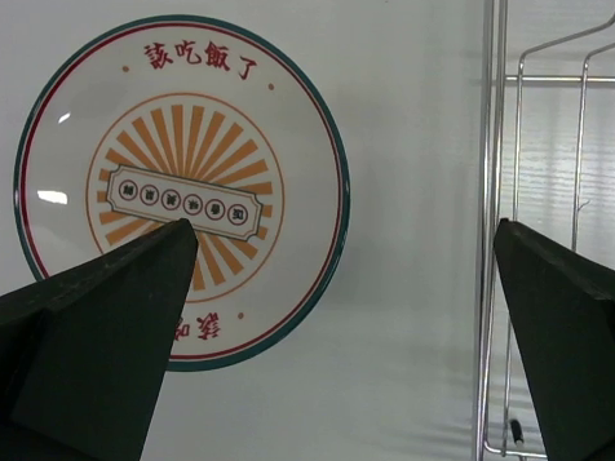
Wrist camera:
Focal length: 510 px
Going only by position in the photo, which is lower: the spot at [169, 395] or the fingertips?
the spot at [169, 395]
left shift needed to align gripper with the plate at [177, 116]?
yep
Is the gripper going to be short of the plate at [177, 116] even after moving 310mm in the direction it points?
nope
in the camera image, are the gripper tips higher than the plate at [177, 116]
nope
